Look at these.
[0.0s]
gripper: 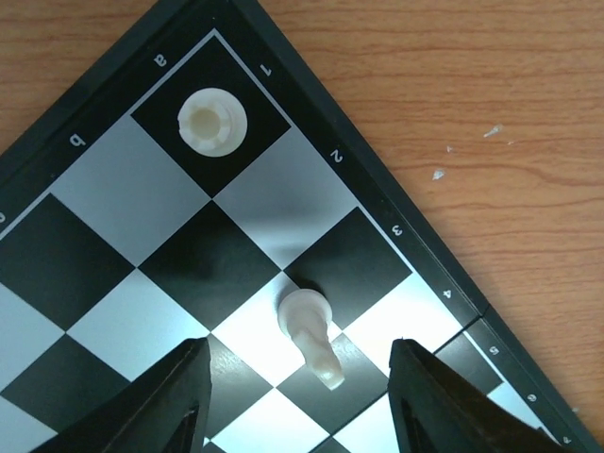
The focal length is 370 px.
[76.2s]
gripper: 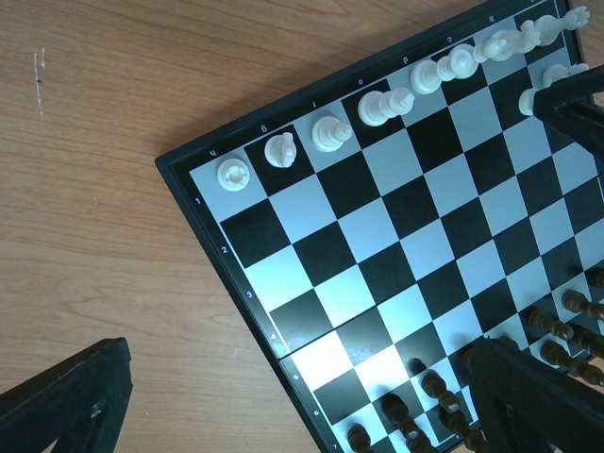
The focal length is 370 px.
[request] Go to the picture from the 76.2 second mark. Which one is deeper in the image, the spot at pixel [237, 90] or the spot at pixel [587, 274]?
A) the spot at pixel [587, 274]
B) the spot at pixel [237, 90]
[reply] A)
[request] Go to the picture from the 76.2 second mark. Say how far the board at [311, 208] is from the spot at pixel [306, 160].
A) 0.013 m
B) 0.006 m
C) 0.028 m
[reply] C)
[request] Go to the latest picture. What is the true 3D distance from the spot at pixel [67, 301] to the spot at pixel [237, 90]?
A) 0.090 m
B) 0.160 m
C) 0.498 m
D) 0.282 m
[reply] B)
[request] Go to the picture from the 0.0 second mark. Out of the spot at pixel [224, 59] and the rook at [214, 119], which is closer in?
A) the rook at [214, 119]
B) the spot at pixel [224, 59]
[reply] A)
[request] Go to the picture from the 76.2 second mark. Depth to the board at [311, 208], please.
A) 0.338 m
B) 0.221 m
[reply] B)
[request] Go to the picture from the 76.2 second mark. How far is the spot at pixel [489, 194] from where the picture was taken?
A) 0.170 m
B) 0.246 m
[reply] B)
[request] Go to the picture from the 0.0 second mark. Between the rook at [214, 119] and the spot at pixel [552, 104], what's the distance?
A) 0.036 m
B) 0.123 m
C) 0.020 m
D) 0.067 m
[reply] B)
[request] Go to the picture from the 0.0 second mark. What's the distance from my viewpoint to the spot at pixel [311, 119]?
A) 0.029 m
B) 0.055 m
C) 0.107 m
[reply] C)
